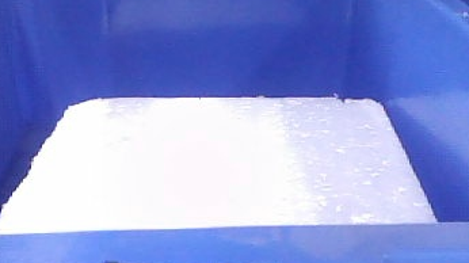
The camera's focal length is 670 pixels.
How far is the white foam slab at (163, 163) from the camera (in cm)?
43.3
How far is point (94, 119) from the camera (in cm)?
51.3
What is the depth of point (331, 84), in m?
0.634
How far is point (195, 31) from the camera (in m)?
0.620
